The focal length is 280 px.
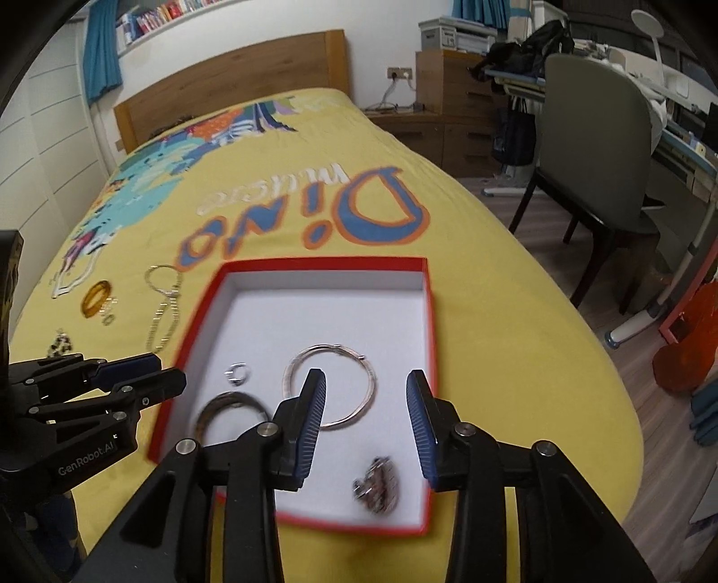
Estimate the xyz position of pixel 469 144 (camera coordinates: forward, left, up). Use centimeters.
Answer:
(139.2, -63.2, 98.7)

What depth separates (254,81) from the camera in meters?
1.131

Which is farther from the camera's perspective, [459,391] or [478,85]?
[478,85]

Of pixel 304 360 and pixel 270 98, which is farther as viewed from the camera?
pixel 270 98

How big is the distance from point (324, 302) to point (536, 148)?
1.691m

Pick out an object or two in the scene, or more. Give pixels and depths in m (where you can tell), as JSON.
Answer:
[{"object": "thin silver bangle", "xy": [332, 387]}, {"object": "box", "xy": [429, 314], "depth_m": 0.203}]

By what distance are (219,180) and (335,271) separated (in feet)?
1.579

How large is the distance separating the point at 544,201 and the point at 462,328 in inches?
66.45

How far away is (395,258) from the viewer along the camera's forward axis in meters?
0.235

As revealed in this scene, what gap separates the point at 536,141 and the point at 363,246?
160.5cm

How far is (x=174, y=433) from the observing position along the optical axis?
171 millimetres

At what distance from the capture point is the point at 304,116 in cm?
92.2

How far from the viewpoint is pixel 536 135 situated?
3.764 ft

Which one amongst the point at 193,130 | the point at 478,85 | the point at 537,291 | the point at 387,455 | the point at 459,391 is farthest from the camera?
the point at 478,85

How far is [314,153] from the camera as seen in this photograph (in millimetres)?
572

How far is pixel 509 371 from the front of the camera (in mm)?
200

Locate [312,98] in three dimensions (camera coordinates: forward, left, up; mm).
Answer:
(1033, 256, 995)

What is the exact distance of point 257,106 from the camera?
1012 millimetres
